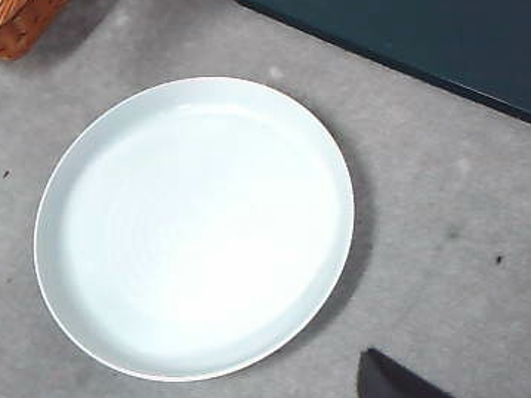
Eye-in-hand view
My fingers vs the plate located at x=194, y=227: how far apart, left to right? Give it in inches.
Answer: 0.6 right
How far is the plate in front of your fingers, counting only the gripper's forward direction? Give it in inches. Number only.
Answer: 10.0
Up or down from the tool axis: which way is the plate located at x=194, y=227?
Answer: down
